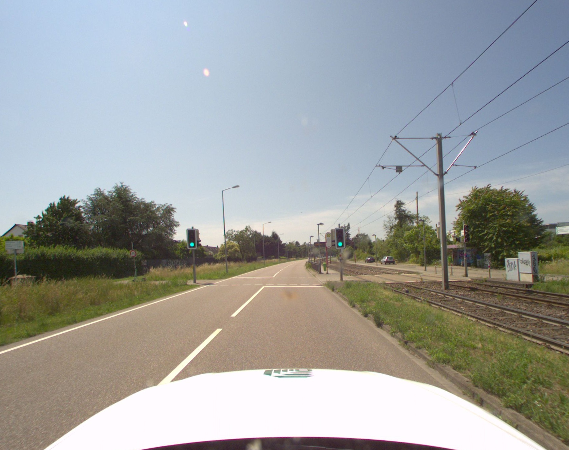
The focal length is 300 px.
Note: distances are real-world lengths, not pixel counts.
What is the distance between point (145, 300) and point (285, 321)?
7047mm

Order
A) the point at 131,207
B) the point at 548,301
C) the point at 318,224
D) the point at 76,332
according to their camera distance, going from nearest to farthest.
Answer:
the point at 76,332
the point at 548,301
the point at 318,224
the point at 131,207

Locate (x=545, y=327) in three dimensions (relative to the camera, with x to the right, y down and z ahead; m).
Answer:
(5.94, 2.31, 6.59)

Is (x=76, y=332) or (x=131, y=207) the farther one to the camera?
(x=131, y=207)

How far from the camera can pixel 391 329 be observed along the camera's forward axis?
221 inches

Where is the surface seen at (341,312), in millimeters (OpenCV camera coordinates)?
(1550, 2379, 7970)

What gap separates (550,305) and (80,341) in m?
12.8

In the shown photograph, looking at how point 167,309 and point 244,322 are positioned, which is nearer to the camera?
point 244,322

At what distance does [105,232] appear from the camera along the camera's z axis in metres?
36.3

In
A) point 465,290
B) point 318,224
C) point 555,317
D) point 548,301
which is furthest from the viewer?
point 318,224

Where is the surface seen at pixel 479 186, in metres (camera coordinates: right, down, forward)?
(19.74, -3.75, 30.79)

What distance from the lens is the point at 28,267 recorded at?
955 inches

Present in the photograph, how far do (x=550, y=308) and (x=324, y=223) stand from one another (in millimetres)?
19458

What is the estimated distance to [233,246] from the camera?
64.8m

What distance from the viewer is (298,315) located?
7.77 metres

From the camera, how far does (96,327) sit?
677 centimetres

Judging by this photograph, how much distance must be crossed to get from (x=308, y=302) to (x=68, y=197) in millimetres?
41059

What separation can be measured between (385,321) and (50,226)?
142 feet

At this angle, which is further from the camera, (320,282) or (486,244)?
(486,244)

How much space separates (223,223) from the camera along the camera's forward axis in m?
29.2

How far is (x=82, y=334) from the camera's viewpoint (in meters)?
6.16

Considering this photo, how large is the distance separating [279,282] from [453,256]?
27784 millimetres

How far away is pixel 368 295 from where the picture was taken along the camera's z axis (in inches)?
381
